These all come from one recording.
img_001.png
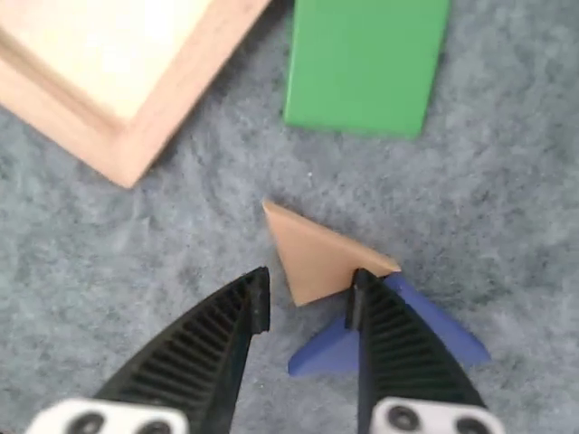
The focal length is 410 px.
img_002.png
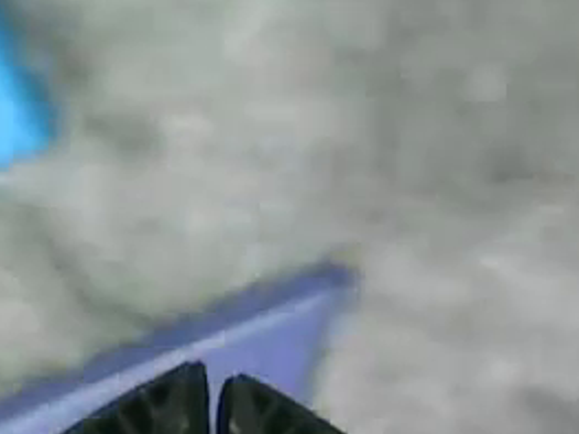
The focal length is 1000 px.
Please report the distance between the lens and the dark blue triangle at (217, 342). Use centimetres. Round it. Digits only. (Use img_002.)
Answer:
14
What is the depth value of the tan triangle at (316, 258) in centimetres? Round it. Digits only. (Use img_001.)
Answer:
12
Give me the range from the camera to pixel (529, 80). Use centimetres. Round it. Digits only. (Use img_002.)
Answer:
13
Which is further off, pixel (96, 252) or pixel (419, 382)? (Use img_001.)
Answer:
pixel (96, 252)
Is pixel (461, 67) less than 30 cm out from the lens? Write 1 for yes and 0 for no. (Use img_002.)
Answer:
1
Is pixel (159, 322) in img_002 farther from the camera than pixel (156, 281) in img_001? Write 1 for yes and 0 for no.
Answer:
1
